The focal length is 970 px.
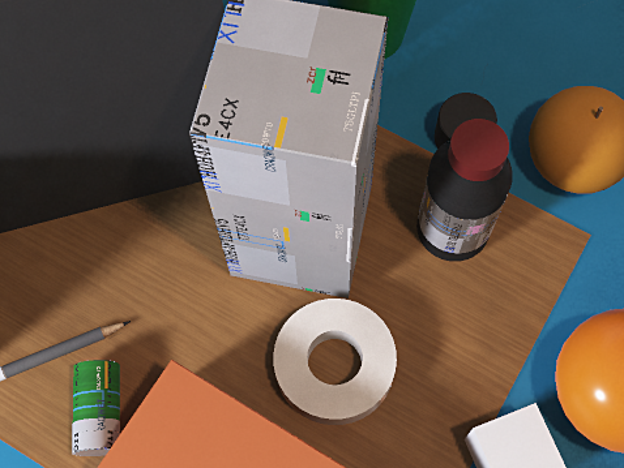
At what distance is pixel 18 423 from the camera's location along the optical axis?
56.8cm

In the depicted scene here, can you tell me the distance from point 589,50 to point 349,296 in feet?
0.78

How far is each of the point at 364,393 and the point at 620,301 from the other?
169 millimetres

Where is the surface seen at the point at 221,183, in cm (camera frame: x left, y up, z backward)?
(4.3, 2.4, -46.3)

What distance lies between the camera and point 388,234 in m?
0.61

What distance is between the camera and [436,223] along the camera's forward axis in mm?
557

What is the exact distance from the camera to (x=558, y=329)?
0.58 m

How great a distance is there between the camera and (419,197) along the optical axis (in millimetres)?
614

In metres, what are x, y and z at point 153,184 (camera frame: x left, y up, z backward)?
(0.098, 0.031, -0.606)

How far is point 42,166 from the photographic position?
54.7cm

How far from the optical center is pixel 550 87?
64.2 cm

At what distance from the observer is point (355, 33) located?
0.43m

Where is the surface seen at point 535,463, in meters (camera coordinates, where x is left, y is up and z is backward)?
(-0.119, -0.122, -0.517)

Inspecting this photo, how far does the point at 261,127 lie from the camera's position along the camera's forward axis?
41.9 centimetres

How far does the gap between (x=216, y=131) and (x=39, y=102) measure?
119mm
